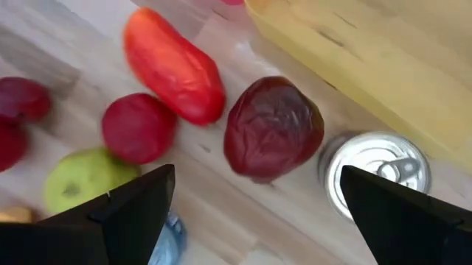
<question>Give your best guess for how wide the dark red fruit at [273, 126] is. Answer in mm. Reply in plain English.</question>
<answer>Best guess: 79 millimeters.</answer>
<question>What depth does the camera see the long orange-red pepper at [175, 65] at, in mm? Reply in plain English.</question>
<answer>193 millimeters or so.</answer>
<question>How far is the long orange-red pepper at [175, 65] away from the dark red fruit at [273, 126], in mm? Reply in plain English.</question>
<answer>Looks like 93 millimeters.</answer>
